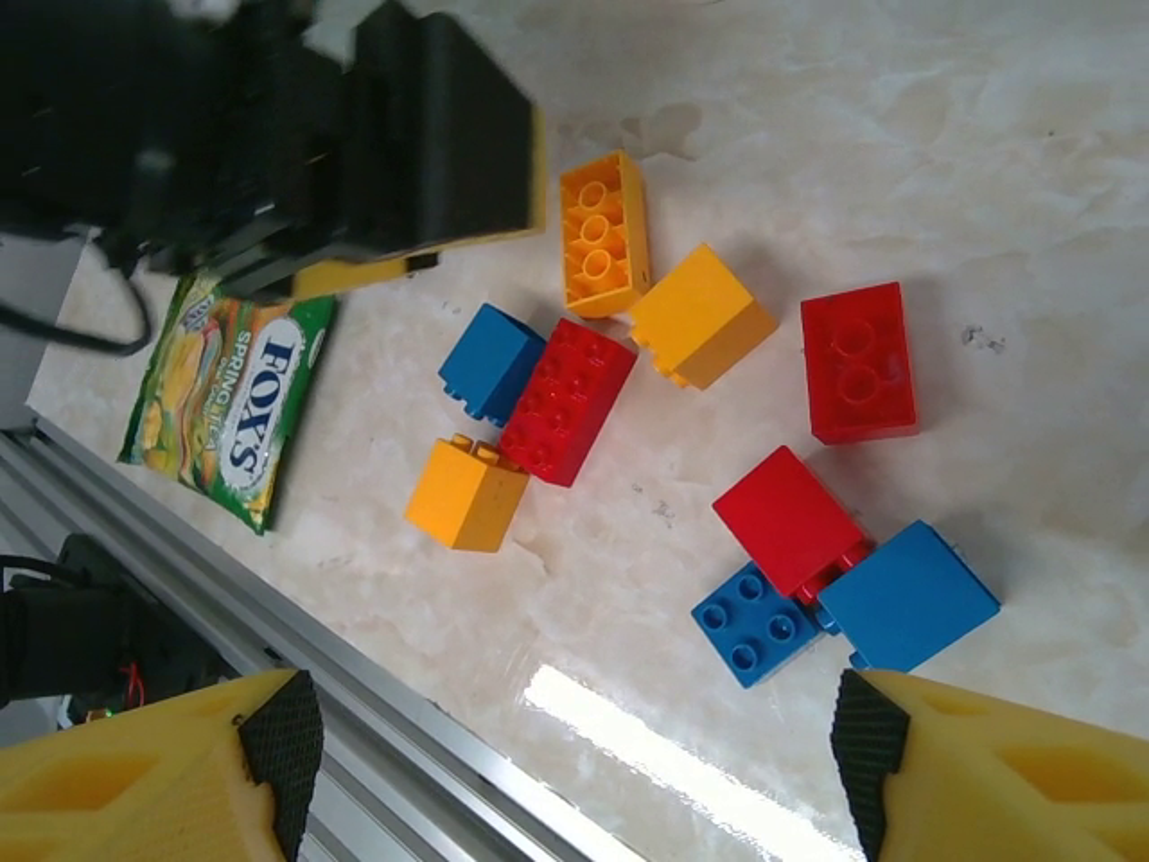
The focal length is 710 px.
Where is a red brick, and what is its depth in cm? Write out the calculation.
Location: (789, 519)
Edges: (749, 474), (827, 568)
Apparent size = √((827 − 749)² + (568 − 474)²) = 122 px
Physical size ≈ 3.8 cm
Depth = focal length × physical size ÷ apparent size = 710 × 3.8 ÷ 122 = 22.1 cm
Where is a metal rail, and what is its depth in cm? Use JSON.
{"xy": [359, 719], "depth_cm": 35.0}
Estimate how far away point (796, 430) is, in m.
0.26
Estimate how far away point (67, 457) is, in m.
0.57
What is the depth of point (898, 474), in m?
0.24
